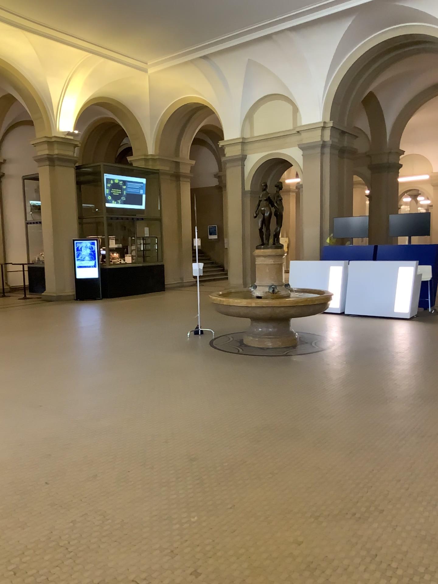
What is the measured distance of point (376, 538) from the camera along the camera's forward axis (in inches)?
102

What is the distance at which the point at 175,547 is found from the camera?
2.56 meters

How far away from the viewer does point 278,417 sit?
4.37m

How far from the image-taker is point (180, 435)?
402cm

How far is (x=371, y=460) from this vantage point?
137 inches

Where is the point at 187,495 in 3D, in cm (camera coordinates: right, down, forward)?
(-20, 133, 307)

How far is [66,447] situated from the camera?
3.83 meters

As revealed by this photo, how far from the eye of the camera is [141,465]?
3.50m

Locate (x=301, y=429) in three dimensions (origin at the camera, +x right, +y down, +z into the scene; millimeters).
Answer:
(702, 1211, 4098)

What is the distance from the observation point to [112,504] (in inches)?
117

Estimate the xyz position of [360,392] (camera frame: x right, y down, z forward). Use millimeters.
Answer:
(1442, 1081, 4910)

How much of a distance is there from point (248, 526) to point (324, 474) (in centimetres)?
80

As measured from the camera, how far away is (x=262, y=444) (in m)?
3.81

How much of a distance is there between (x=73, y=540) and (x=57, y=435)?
1539 mm
